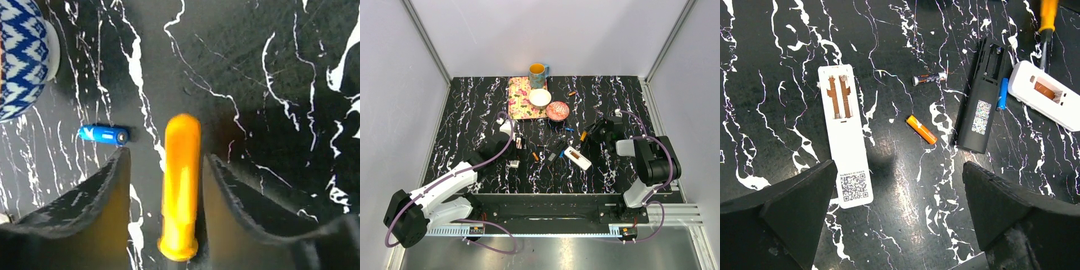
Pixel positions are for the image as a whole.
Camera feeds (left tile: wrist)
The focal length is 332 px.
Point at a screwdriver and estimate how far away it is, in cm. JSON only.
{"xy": [180, 184], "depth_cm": 15.4}
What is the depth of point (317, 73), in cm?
12.3
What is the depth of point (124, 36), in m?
0.197
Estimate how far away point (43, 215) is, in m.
0.078
